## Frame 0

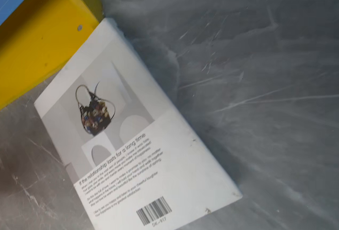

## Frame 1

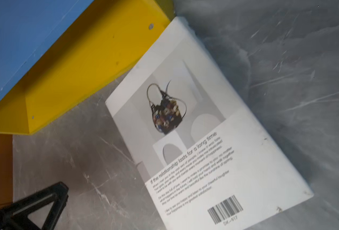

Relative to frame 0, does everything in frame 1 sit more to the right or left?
Right
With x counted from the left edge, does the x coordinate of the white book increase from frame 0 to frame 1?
Yes
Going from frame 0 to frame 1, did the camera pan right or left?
Left
